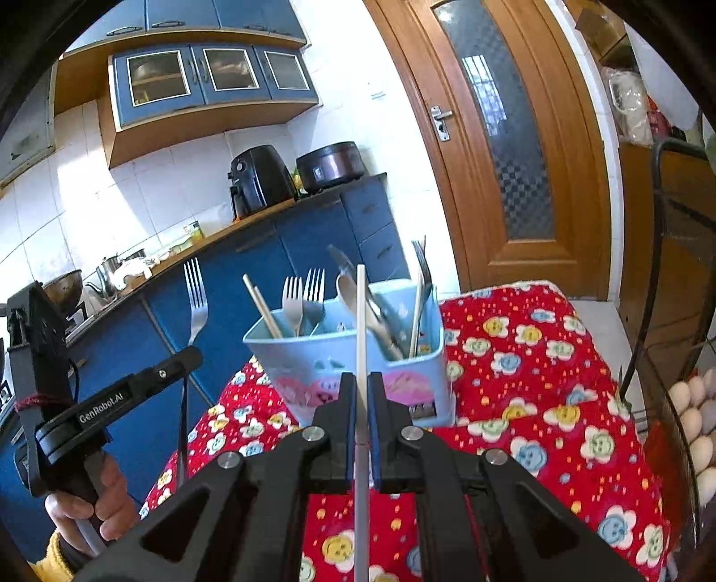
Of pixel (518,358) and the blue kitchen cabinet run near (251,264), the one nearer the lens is pixel (518,358).
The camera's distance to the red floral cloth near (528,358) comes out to 286 mm.
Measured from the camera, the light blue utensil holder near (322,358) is 233 mm away.
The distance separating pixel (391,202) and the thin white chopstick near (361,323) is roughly 1408 mm.
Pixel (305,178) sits 1203 mm from the camera.
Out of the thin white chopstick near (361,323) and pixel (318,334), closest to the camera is the thin white chopstick near (361,323).
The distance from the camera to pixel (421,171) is 1226 mm.
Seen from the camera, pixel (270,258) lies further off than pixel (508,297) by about 419 mm.
